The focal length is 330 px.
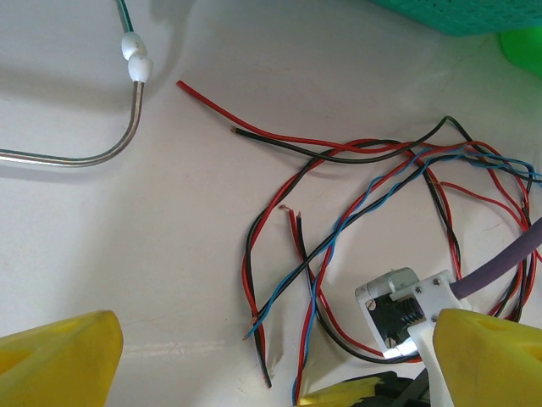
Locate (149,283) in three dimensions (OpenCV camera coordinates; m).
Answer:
(-0.069, 0.046, 0.188)

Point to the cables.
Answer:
[365,170]

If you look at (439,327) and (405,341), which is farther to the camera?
(405,341)

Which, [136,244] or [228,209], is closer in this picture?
[136,244]

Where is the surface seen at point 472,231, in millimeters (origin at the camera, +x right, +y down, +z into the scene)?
(192, 27, 316)

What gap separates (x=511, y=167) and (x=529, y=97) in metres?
0.082

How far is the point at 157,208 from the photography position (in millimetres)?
188

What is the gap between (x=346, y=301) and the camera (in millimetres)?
252

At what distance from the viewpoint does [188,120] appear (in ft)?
0.636

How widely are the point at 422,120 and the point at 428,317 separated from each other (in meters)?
0.185

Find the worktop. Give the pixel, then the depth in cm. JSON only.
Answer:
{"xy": [169, 246], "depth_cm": 19.2}

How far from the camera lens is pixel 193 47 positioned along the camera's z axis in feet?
0.635

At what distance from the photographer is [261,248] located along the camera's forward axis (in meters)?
0.218

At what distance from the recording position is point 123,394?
0.184 metres

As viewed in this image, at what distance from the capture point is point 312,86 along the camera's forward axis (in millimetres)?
230

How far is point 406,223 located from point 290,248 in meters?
0.112

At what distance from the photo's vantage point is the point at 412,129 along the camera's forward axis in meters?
0.275

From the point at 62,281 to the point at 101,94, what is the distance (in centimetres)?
9.8

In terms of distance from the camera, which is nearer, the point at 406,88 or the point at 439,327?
the point at 439,327
